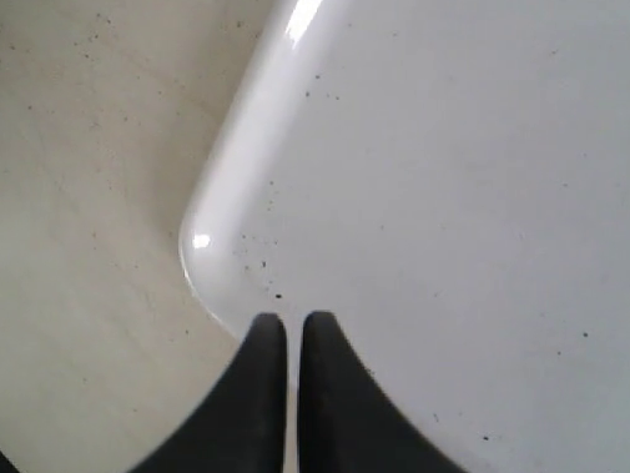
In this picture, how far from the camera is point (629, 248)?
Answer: 173 mm.
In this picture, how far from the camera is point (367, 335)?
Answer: 216 mm.
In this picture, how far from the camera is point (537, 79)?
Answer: 170 mm.
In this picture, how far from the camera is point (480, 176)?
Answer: 184 mm.
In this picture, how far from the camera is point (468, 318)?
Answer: 199 mm.
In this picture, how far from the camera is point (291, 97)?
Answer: 204 mm.
